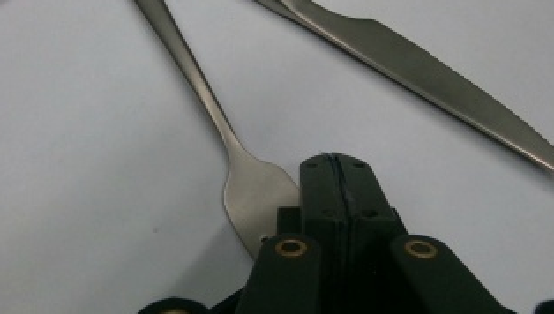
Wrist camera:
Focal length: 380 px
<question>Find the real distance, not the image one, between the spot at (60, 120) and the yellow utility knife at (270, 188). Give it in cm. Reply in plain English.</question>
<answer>I can't answer that: there isn't a yellow utility knife in the photo.</answer>
